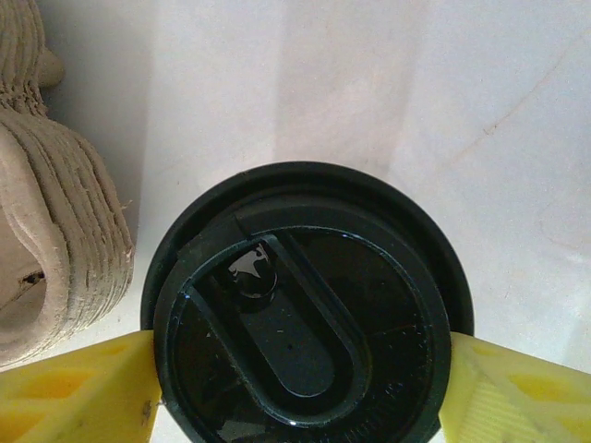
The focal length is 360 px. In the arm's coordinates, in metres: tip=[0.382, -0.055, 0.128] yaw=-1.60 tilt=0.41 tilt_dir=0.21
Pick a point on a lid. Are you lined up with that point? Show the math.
Lid: pixel (304, 309)
Where the gripper would land: (298, 351)
Offset right in the image: about 0.002 m
Offset up in the image: about 0.014 m
Image right, in the arm's axes = (cos(yaw), sin(yaw)) = (cos(-1.60), sin(-1.60)) = (-0.029, -1.000)
Image up, in the arm's axes = (-sin(yaw), cos(yaw)) = (1.000, -0.029)
Move = offset right * image right + offset up * image up = 0.002 * (-0.029, -1.000) + 0.014 * (1.000, -0.029) = (0.014, -0.002) m
New position = tip + move = (0.382, -0.055) + (0.014, -0.002) = (0.396, -0.057) m
Length of the move = sqrt(0.014^2 + (-0.002)^2) = 0.014 m
Lined up (within 0.02 m)? 0.014 < 0.02, so yes
